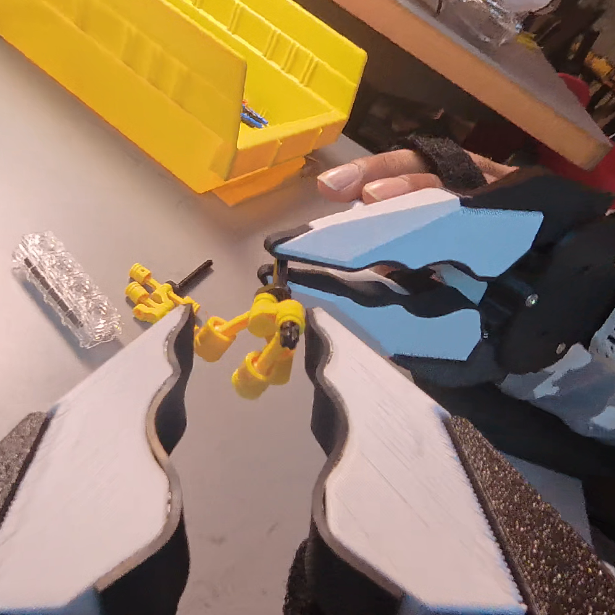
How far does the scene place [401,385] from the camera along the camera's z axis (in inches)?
4.16

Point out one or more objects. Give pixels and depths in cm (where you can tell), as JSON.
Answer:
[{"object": "clear bag", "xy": [65, 287]}, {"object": "yellow bin", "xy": [152, 31], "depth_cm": 33.8}]

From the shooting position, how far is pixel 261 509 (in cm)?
22.1

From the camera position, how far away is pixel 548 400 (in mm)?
341

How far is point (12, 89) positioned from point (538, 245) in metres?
0.371

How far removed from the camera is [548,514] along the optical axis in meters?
0.077

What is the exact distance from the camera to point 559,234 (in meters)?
0.206

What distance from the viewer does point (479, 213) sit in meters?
0.182

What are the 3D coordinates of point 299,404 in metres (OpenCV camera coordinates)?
(-0.006, 0.058, 0.284)

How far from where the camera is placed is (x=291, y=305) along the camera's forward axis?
13.2cm

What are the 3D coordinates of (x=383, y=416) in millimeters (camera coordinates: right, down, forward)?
(14, 22, 95)

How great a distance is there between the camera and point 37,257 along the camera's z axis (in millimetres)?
239
